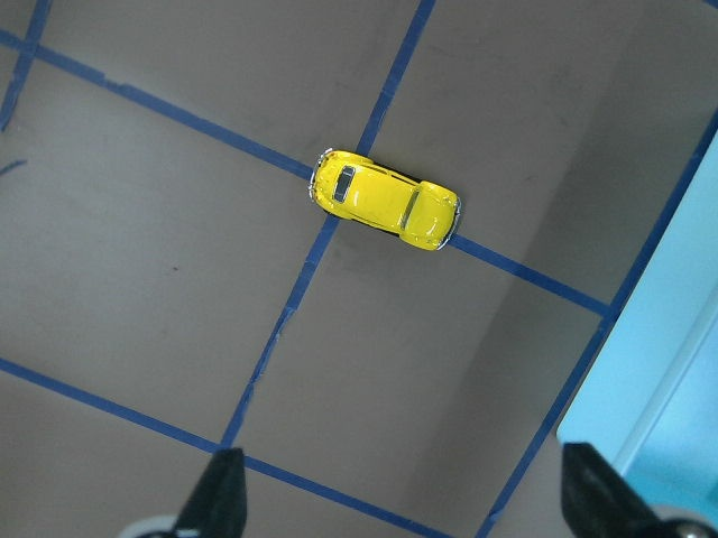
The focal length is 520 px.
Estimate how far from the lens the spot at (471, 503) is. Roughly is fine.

The depth is 46 centimetres.

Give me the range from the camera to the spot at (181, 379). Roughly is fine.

Maybe 42 centimetres.

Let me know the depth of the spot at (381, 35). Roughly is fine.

Roughly 37 centimetres from the viewpoint.

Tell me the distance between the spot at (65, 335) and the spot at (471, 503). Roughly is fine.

Straight line: 37 centimetres.

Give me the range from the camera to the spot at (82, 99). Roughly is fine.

38 centimetres from the camera.

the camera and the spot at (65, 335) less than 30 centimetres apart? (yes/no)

no

